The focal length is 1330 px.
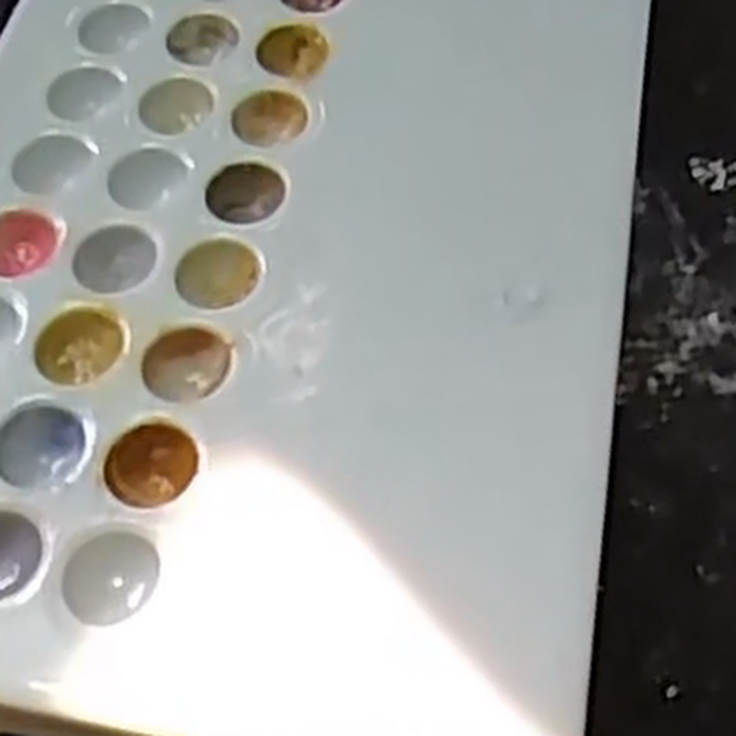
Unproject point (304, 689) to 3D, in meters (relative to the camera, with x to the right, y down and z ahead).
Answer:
(-0.006, 0.032, 0.138)

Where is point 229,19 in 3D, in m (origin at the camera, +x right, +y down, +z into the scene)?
(-0.021, -0.052, 0.195)

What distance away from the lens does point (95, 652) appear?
0.141m

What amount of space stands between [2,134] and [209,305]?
41mm

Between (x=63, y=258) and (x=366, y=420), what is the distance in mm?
46

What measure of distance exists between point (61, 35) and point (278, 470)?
0.078 metres

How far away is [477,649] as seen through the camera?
13.9cm

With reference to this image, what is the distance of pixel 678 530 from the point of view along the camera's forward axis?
0.159 meters

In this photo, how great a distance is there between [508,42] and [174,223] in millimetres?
57

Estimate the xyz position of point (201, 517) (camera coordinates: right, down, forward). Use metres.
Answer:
(-0.018, 0.016, 0.149)

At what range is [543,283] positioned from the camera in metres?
0.165

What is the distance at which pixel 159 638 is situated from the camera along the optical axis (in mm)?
142

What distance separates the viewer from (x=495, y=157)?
0.585 feet

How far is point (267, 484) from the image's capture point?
0.496ft

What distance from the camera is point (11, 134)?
18.1 centimetres

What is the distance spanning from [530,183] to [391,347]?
33 mm

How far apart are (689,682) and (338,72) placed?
0.307 feet

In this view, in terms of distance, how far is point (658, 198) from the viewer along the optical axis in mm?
186
